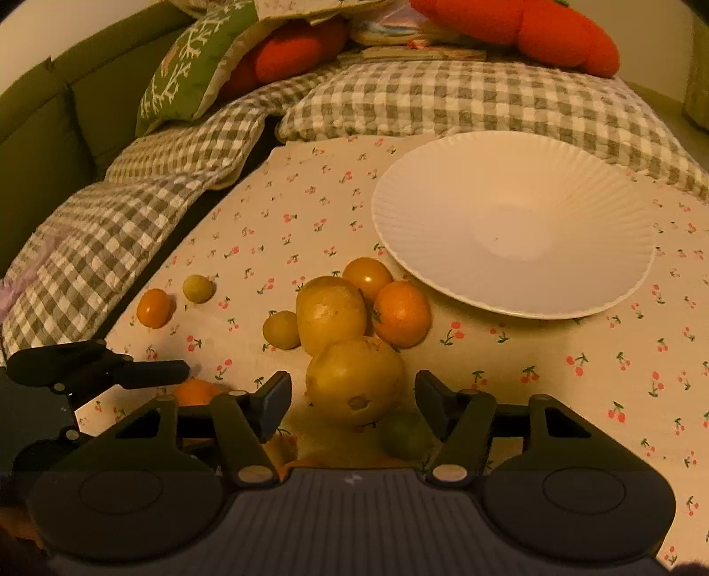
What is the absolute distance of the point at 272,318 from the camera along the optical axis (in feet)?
0.699

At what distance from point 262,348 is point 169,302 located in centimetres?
12.1

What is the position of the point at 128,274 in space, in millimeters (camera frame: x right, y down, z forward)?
(-247, -30, 304)

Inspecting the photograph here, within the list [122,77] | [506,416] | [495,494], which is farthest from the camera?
[122,77]

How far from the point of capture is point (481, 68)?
0.328 metres

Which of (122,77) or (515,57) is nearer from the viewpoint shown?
(515,57)

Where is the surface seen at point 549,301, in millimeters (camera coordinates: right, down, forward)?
(104, 0, 152)

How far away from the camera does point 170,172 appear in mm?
453

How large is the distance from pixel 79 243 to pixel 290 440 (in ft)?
1.211

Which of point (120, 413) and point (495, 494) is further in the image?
point (120, 413)

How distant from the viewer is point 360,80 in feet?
1.206

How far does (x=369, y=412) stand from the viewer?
6.26 inches

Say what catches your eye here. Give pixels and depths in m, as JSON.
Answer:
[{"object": "dark green fruit", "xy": [407, 434], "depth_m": 0.147}, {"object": "green cushion", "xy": [195, 67], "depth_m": 0.384}, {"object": "big yellow fruit", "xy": [355, 381], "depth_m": 0.152}, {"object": "mandarin", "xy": [402, 313], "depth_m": 0.180}, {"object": "small orange fruit", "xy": [154, 308], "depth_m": 0.258}, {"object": "orange-yellow fruit", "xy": [368, 277], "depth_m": 0.207}]

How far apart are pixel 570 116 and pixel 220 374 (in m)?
0.424

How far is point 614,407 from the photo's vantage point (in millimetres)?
138

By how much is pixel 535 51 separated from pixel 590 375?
424mm

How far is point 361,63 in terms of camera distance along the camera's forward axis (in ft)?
1.403

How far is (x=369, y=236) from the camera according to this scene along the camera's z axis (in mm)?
268
